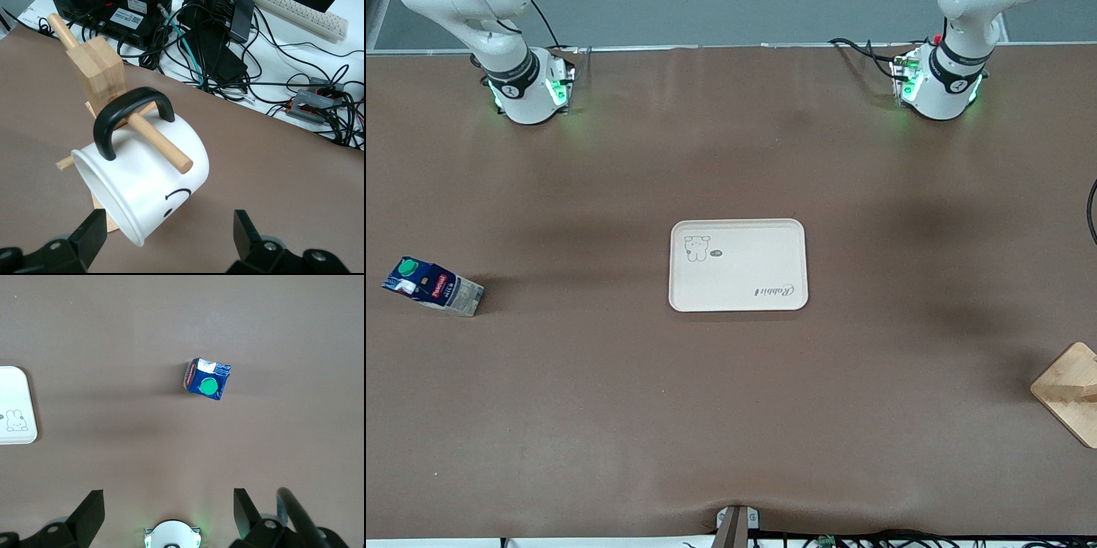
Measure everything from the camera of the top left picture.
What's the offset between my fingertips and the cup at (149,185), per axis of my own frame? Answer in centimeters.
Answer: Left 1.4cm, up 3.0cm, back 0.6cm.
